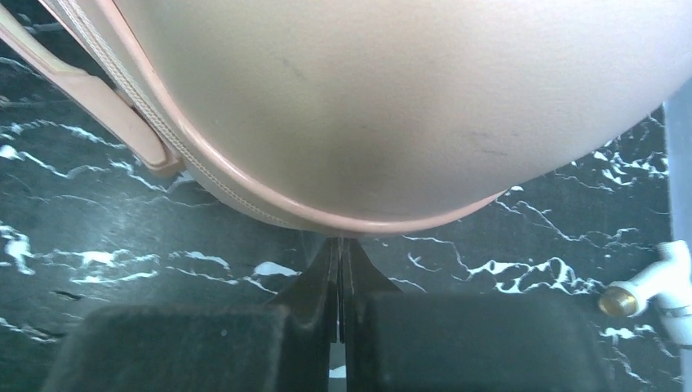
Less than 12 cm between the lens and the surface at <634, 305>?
No.
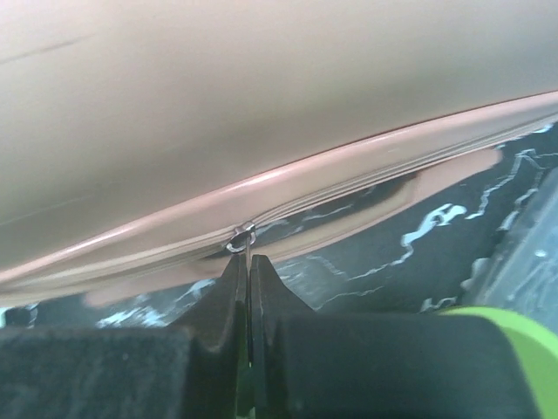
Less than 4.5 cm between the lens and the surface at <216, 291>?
No.
